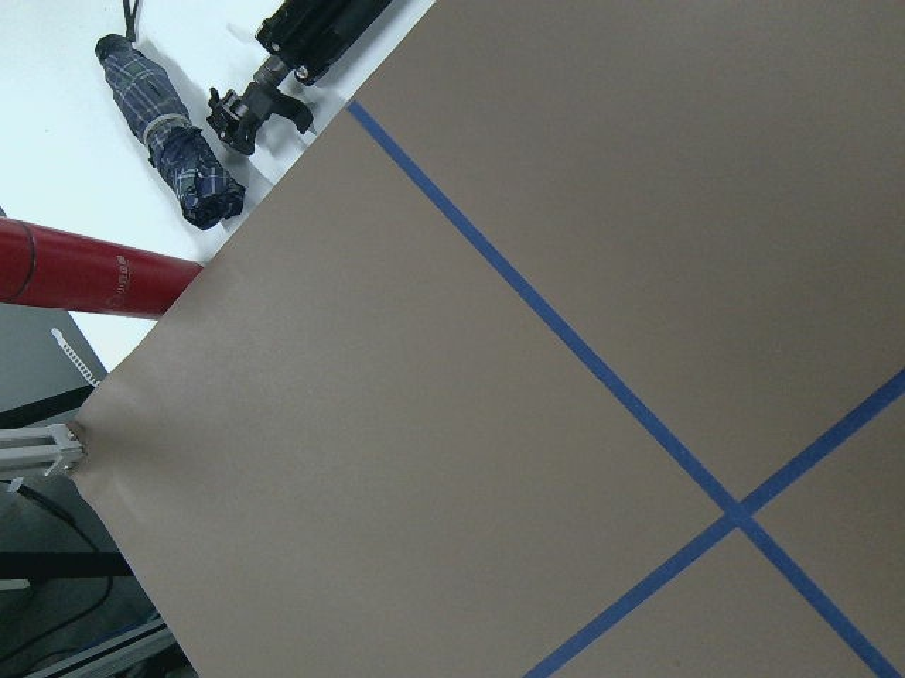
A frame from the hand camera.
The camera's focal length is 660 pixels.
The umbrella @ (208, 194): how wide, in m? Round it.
about 0.05 meters
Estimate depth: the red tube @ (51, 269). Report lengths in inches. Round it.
about 19 inches
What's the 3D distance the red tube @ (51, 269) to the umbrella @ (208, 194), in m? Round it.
about 0.16 meters
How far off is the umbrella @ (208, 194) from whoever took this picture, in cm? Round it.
about 61 centimeters
